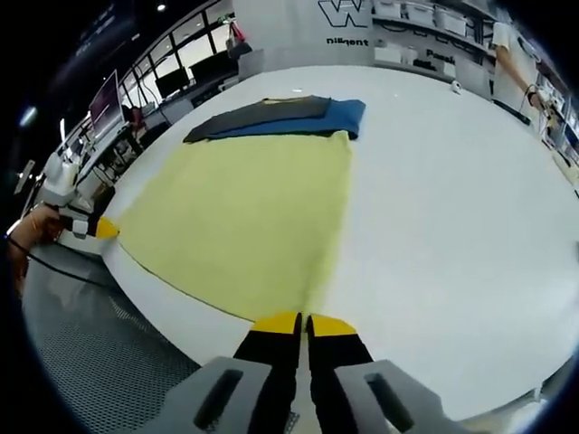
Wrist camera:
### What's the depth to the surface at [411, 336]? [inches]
3.8 inches.

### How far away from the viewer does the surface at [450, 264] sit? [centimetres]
11.7 centimetres.

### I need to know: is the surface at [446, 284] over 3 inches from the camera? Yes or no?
Yes.

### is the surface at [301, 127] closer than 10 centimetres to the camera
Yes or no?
No.

